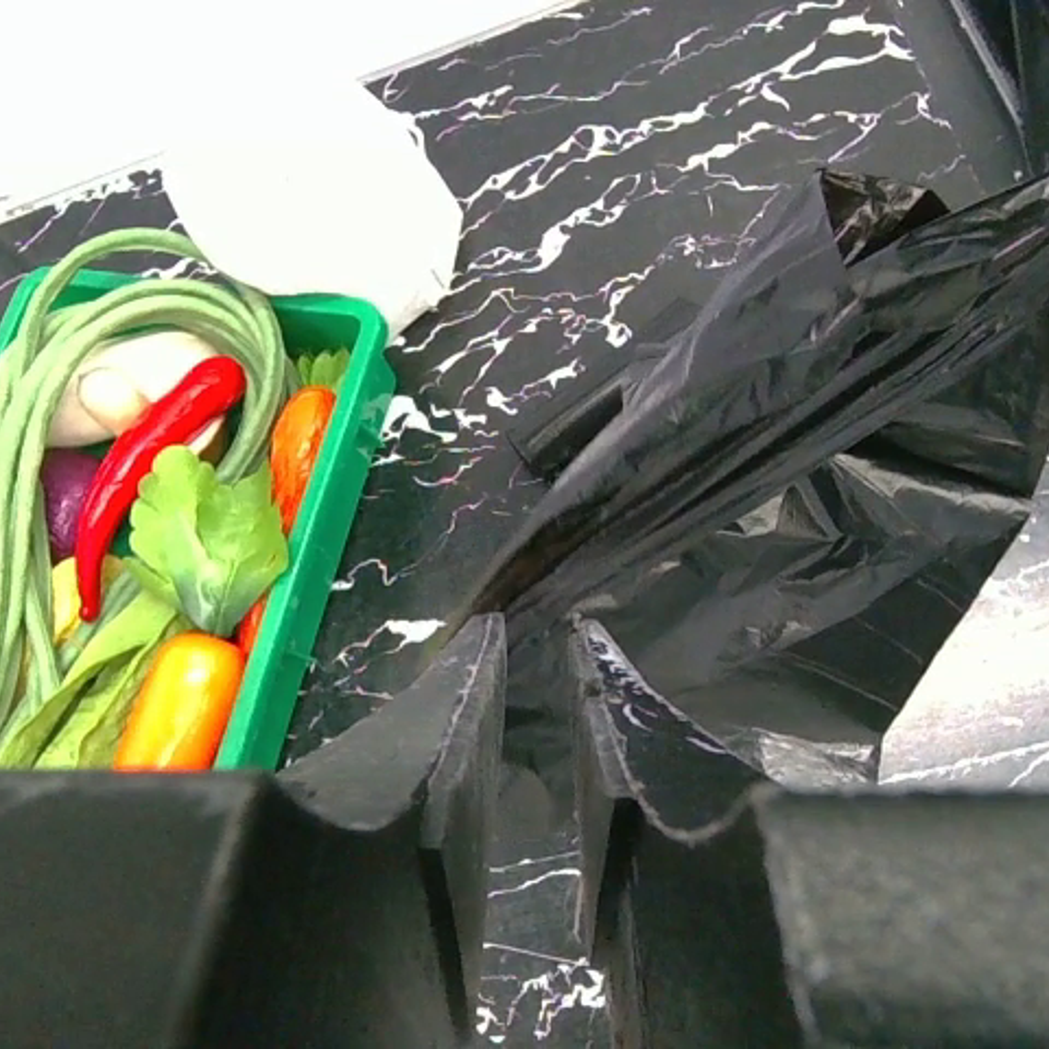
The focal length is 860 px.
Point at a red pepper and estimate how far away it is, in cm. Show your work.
Position in the image: (208, 392)
Edges: (76, 572), (219, 357)
Apparent size = √((219 - 76)² + (572 - 357)²) = 258 px
Actual size ≈ 13.7 cm
Depth = focal length × actual size / apparent size = 860 × 13.7 / 258 = 45.7 cm
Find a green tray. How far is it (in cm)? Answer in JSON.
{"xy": [315, 322], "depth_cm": 46.1}
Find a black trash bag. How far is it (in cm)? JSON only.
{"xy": [864, 405], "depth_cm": 13.8}
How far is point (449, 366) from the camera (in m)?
0.499
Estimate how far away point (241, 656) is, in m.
0.406
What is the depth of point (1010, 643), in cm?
38.9
